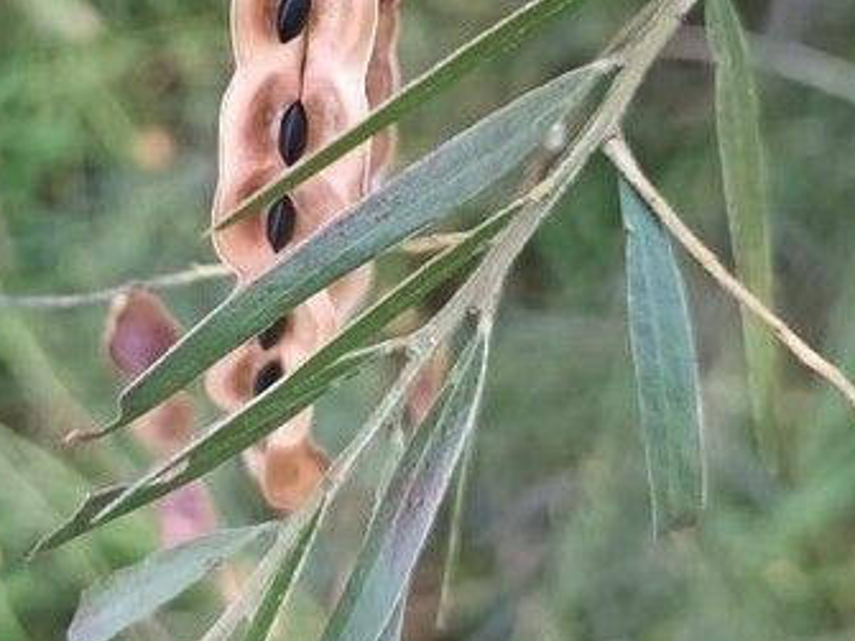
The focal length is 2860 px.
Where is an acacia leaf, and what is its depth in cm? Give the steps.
Position in the image: (664, 369)
Endpoints: (621, 177), (682, 527)
Apparent size = sqrt((682 - 621)^2 + (527 - 177)^2) = 355 px
Physical size: about 3.0 cm
Distance = focal length * physical size / apparent size = 2860 * 3.0 / 355 = 24.2 cm
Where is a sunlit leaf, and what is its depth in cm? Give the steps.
Position in the image: (368, 233)
Endpoints: (108, 427), (603, 70)
Apparent size = sqrt((603 - 108)^2 + (427 - 70)^2) = 610 px
Physical size: about 5.0 cm
Distance = focal length * physical size / apparent size = 2860 * 5.0 / 610 = 23.4 cm
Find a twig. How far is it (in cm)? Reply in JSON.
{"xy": [779, 323], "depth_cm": 24.4}
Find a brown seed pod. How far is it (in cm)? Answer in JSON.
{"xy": [304, 70], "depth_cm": 24.5}
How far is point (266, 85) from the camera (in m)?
0.247
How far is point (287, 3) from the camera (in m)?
0.247
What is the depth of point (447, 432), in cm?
23.6
